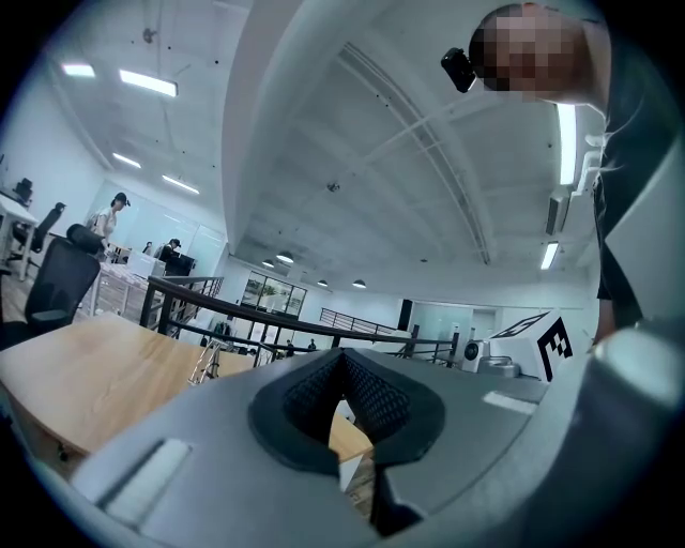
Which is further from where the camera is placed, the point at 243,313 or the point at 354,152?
the point at 354,152

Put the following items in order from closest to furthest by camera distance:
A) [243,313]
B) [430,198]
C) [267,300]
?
[243,313] < [430,198] < [267,300]

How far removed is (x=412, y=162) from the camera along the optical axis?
215.9cm

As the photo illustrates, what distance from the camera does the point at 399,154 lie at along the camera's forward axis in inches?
82.93

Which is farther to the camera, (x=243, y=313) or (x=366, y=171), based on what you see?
(x=366, y=171)

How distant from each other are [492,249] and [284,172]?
533.7cm

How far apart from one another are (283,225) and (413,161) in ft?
15.259

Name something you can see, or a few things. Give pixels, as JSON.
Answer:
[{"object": "table", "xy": [86, 375]}, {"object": "lamp", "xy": [203, 361]}]

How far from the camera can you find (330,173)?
2880 mm

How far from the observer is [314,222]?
4.815 m

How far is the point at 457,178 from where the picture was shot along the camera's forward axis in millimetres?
1826

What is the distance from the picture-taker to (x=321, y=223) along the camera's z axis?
478.7 centimetres

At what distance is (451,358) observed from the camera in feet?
11.558

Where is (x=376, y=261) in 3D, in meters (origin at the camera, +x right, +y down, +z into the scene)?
(1.383, -0.376, 6.528)

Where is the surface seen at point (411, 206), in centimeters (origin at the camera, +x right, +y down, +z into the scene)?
(145.6, -137.0, 312.8)

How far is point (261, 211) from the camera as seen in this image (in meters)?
4.805

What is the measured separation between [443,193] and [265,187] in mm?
4054

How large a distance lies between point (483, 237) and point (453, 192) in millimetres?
1579
